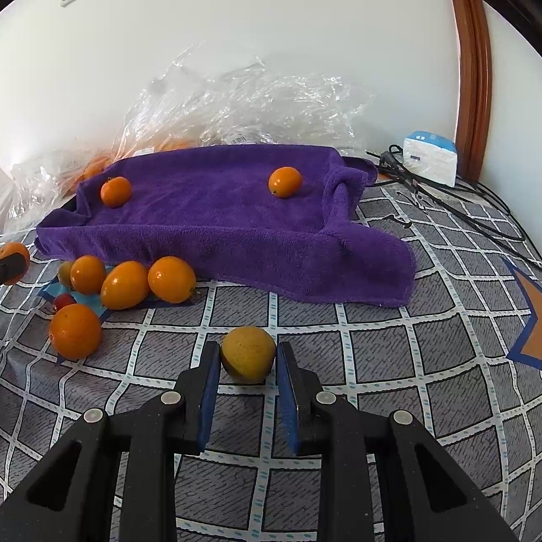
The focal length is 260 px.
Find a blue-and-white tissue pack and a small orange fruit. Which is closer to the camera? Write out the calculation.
Blue-and-white tissue pack: pixel (429, 155), depth ≈ 26.9 cm
Small orange fruit: pixel (172, 281), depth ≈ 15.9 cm
Comparison: 15.9 < 26.9
Closer: small orange fruit
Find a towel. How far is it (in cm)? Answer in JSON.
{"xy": [204, 206], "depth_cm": 25.3}
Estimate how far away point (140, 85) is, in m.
0.36
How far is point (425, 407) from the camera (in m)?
0.10
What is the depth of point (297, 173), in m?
0.24
